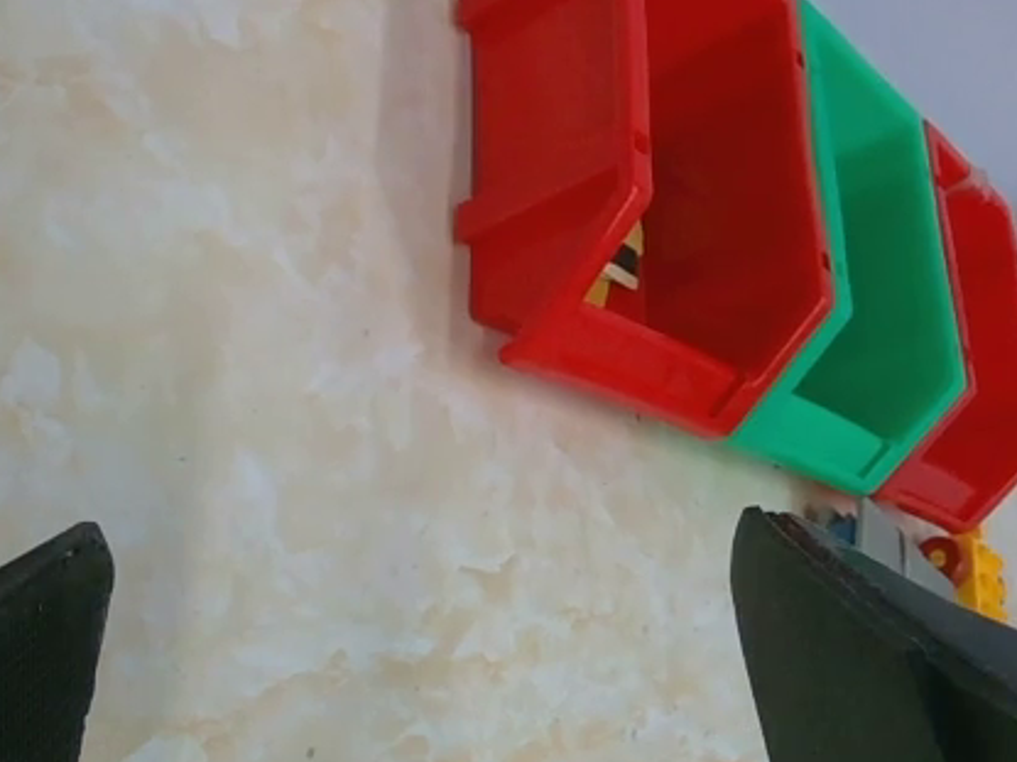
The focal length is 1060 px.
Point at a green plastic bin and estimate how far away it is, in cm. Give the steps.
Location: (871, 388)
Edge pixels: (836, 485), (899, 96)
Span in the image = √((899 − 836)² + (485 − 96)²) = 394 px
Physical span ≈ 18.1 cm
Depth = focal length × physical span / span in the image = 1060 × 18.1 / 394 = 48.7 cm
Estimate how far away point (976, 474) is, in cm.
55.6
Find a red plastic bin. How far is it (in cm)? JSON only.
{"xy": [631, 23], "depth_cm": 32.7}
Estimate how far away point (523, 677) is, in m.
0.342
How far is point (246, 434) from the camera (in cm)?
28.8
